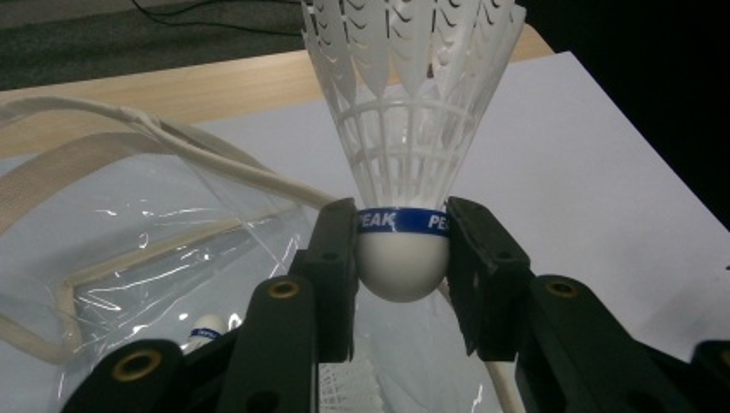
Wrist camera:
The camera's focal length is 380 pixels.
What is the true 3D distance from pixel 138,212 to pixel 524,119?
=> The distance is about 47.8 centimeters.
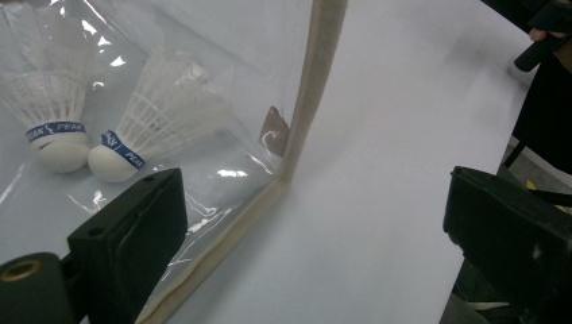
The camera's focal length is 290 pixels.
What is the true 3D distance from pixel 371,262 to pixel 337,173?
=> The distance is about 6.8 centimeters.
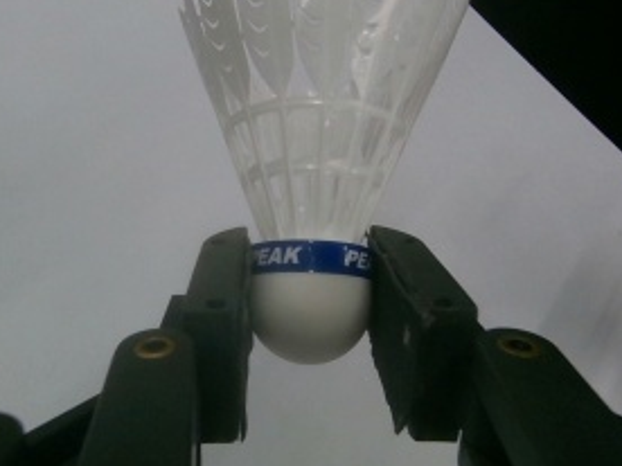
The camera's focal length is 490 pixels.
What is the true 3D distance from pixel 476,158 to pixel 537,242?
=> The distance is about 7.2 centimeters.
